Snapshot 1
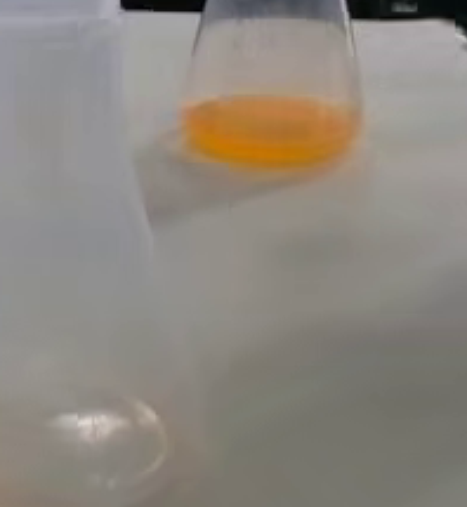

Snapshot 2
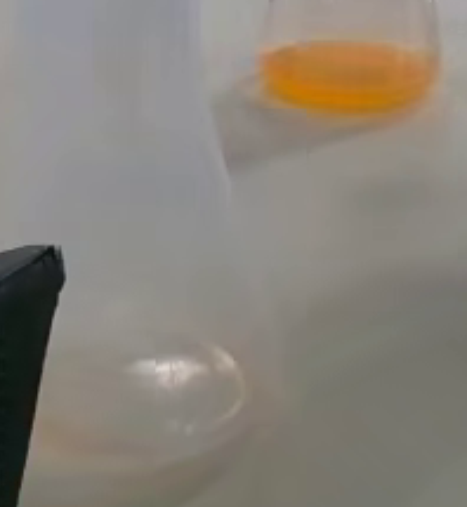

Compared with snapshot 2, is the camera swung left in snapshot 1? No.
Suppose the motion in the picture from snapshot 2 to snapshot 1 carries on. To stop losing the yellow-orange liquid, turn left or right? Left.
